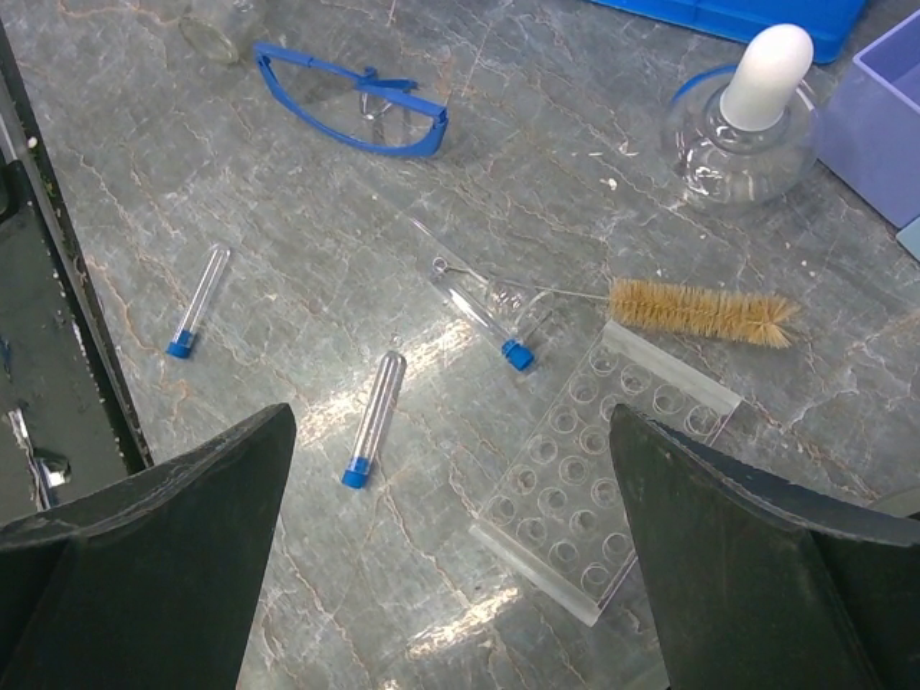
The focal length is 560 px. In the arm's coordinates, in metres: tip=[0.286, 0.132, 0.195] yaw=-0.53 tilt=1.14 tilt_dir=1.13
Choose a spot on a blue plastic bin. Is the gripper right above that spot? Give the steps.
Blue plastic bin: at (870, 118)
Where the gripper would land: (514, 464)
Offset right in the image: about 0.185 m
Offset up in the image: about 0.157 m
Image right, in the arm's axes = (cos(yaw), sin(yaw)) = (cos(-0.53), sin(-0.53)) = (0.863, -0.506)
Image up, in the arm's axes = (-sin(yaw), cos(yaw)) = (0.506, 0.863)
Move = offset right * image right + offset up * image up = 0.185 * (0.863, -0.506) + 0.157 * (0.506, 0.863) = (0.239, 0.042) m
Goal = tip + move = (0.286, 0.132) + (0.239, 0.042) = (0.525, 0.174) m
Length of the move = sqrt(0.239^2 + 0.042^2) = 0.243 m
Lined up (within 0.02 m)? 0.243 >= 0.02, so no
